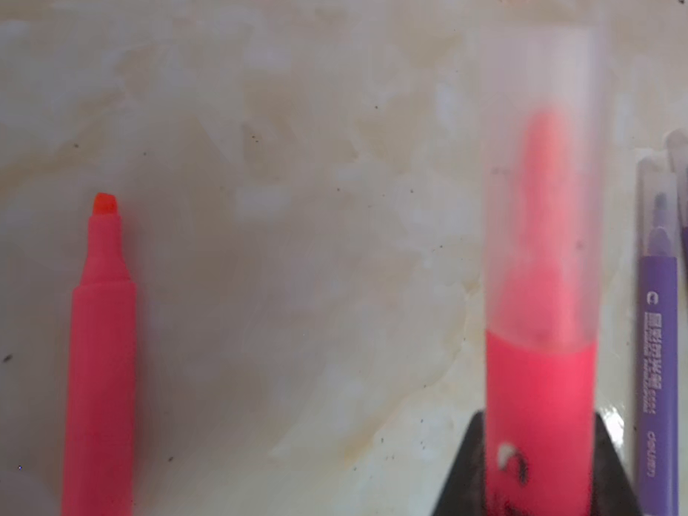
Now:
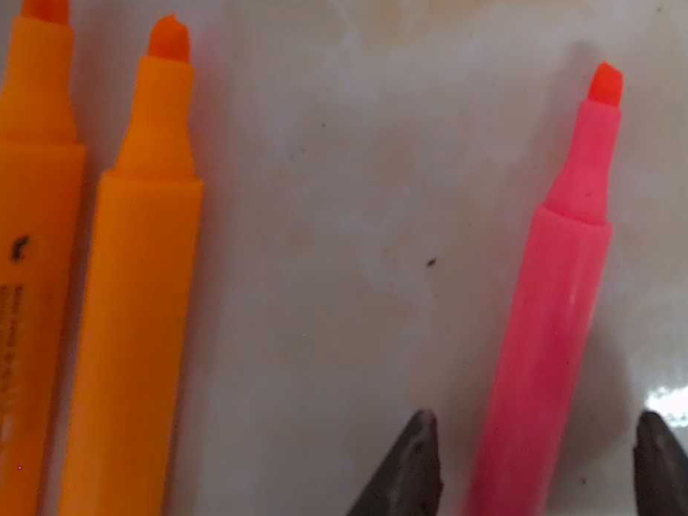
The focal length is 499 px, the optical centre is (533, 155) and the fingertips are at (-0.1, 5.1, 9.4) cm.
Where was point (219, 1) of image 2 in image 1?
out of view
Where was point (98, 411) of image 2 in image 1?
out of view
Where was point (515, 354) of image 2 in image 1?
[76, 386]
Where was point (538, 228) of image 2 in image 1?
[76, 299]
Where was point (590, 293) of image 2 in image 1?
[124, 325]
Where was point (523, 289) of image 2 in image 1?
[73, 341]
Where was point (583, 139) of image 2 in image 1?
[95, 237]
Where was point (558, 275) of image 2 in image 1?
[92, 321]
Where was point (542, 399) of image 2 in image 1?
[107, 414]
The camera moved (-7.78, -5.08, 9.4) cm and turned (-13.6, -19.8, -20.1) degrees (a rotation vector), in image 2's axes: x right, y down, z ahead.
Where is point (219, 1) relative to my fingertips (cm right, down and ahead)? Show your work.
Match in image 1: out of view, so can't triangulate
Depth ≈ 9.4 cm
Right of the camera ≈ -5.9 cm
Down from the camera ≈ -2.7 cm
From the fingertips = (right, down, depth) - fingertips = (-5.9, -2.7, 9.4) - (-0.1, 5.1, 9.4) = (-5.8, -7.8, 0.0) cm
Between the fingers? no
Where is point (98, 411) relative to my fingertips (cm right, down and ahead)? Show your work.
Match in image 1: out of view, so can't triangulate
Depth ≈ 8.6 cm
Right of the camera ≈ -7.5 cm
Down from the camera ≈ 4.1 cm
From the fingertips = (right, down, depth) - fingertips = (-7.5, 4.1, 8.6) - (-0.1, 5.1, 9.4) = (-7.4, -1.0, -0.8) cm
Between the fingers? no
